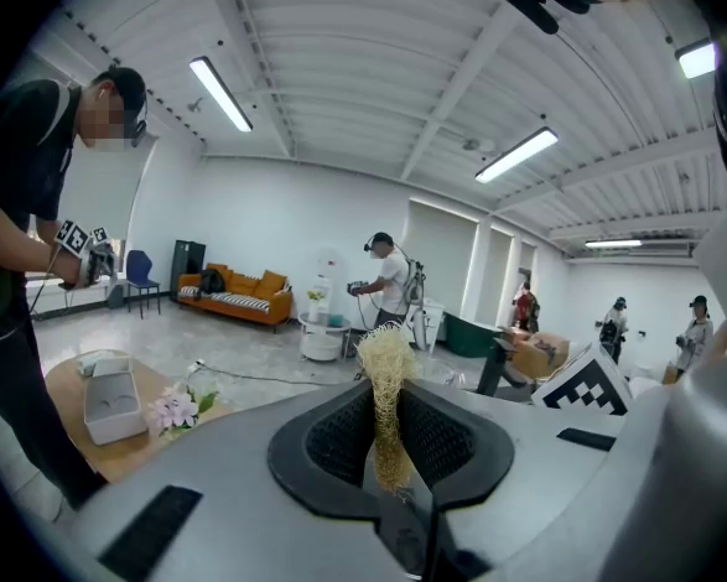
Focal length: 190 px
The distance from the camera to the spot at pixel (543, 224) is 9.5 ft.
The spot at pixel (444, 344) has a depth from the camera of 10.5 ft.
The distance from the camera to the spot at pixel (525, 219) is 9.6 ft.
